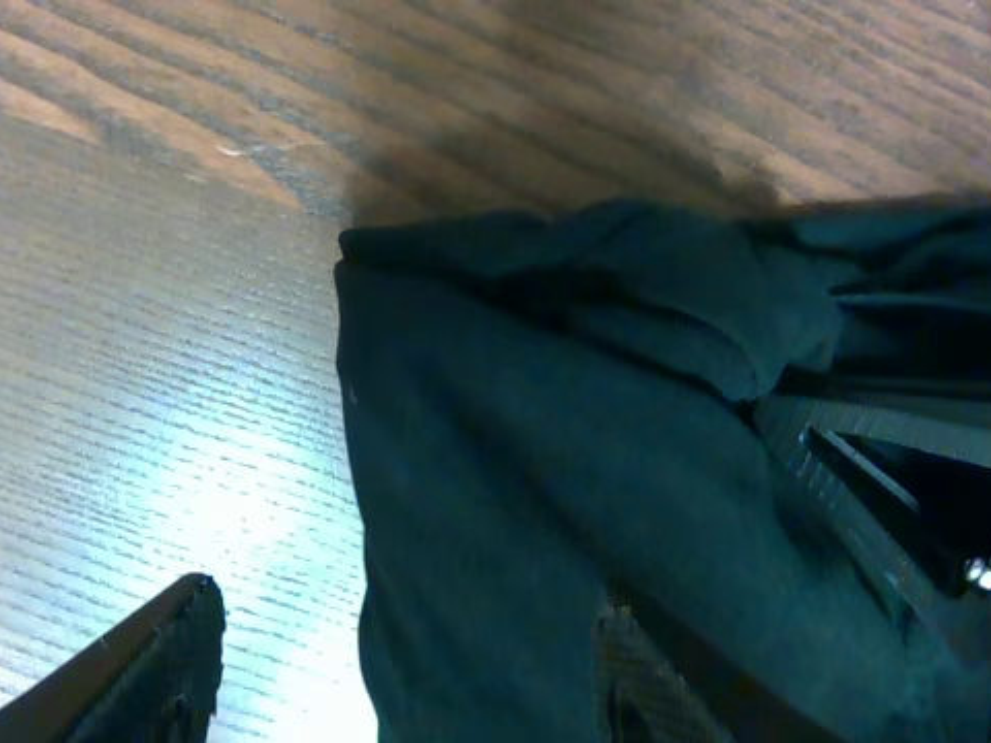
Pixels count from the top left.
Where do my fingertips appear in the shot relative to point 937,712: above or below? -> Above.
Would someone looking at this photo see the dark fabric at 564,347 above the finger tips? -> Yes.
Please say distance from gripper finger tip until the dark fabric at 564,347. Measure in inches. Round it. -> Roughly 4 in.
